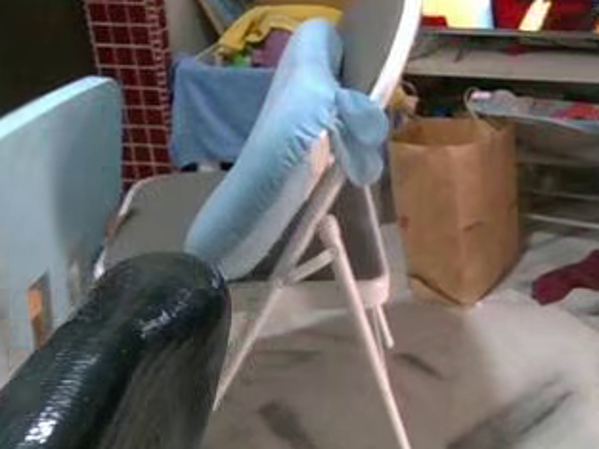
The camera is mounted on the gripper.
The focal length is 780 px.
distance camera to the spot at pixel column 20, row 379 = 72 millimetres
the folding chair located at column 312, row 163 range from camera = 834 millimetres
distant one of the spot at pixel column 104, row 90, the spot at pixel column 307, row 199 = the spot at pixel column 104, row 90
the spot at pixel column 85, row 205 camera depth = 985 millimetres
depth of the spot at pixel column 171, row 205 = 1159 millimetres
